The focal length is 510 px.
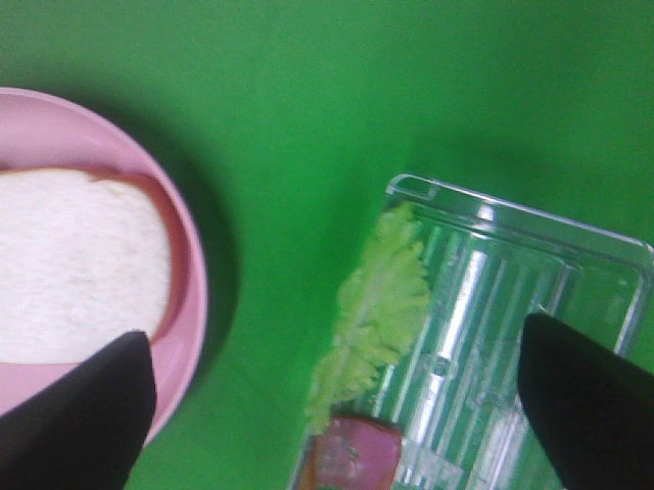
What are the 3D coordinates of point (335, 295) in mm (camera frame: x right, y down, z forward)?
(5, 39, 288)

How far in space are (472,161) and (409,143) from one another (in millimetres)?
37

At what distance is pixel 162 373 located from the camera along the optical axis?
0.907 feet

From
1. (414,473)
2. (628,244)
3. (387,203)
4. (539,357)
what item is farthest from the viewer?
(414,473)

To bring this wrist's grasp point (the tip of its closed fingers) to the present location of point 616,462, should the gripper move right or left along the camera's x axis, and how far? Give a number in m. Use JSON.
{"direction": "right", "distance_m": 0.048}

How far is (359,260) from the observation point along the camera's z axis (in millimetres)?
287

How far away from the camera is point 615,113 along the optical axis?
28.5 cm

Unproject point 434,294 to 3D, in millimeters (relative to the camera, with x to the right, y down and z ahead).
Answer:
(61, 38, 289)

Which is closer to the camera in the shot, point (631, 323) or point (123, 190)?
point (123, 190)

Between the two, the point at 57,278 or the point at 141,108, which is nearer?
the point at 57,278

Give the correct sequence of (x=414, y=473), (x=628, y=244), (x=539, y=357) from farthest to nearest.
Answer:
(x=414, y=473)
(x=628, y=244)
(x=539, y=357)

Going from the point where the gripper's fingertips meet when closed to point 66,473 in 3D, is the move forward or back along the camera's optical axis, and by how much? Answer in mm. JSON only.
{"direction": "back", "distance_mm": 37}

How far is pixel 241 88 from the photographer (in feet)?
0.912

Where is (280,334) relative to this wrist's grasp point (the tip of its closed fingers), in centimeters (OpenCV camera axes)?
(-2.6, 2.9, 16.8)

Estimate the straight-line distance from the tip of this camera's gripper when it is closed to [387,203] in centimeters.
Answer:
13.6

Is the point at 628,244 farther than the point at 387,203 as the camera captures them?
Yes

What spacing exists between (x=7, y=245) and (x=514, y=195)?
0.868 ft

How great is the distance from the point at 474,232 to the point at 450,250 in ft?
0.056

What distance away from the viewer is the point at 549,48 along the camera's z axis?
0.924ft

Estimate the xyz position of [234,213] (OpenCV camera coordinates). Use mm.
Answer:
(-51, -7, 282)

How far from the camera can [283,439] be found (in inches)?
11.55

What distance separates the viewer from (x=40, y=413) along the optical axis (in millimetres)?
83

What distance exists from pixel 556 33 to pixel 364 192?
135mm

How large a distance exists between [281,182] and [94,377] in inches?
7.69

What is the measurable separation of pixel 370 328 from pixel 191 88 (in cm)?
16.1

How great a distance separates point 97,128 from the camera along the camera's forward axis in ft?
0.831

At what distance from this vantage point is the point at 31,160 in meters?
0.270
